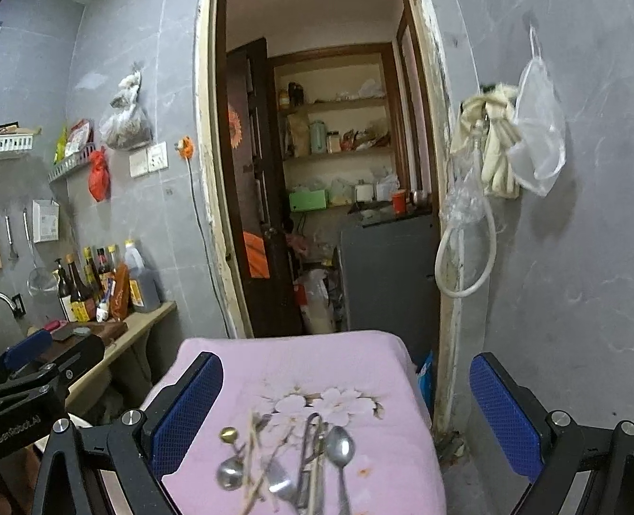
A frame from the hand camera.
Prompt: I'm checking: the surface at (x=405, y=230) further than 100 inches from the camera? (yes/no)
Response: No.

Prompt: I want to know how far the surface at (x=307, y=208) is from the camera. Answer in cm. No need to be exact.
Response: Estimated at 199 centimeters.

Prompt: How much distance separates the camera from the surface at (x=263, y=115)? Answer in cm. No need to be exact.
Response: About 155 centimeters.

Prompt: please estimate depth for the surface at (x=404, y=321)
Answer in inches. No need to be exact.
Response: Its depth is about 50 inches.

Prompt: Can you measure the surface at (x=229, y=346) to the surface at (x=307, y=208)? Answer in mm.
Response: About 1477 millimeters.

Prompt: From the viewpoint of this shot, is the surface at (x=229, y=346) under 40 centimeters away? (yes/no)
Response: No.

